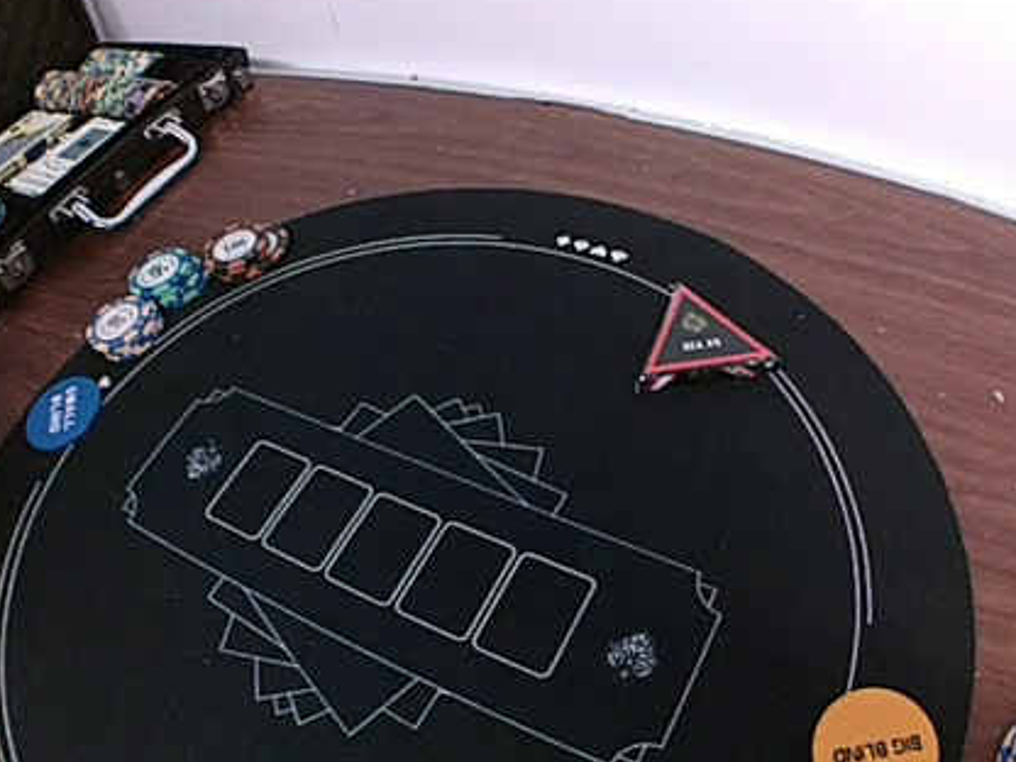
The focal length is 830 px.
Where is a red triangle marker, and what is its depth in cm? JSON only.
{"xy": [699, 340], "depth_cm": 38.2}
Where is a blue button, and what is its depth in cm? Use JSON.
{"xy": [64, 413], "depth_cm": 37.5}
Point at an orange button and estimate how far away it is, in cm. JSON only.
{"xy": [873, 748], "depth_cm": 28.4}
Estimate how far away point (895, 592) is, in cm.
32.2
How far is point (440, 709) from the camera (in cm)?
29.8
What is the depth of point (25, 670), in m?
0.302
